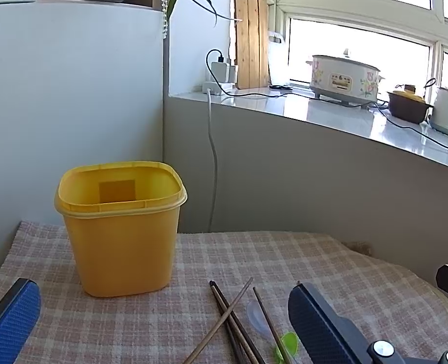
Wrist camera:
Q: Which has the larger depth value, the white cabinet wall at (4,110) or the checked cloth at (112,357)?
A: Looks like the white cabinet wall.
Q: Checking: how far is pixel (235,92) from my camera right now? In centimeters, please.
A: Maybe 85.0 cm.
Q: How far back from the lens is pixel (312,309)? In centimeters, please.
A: Its depth is about 9.0 cm.
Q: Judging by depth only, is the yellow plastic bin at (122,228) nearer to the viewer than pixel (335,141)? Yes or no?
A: yes
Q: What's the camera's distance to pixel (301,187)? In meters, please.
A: The camera is 0.581 m from pixel (301,187).
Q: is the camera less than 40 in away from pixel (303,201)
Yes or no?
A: yes
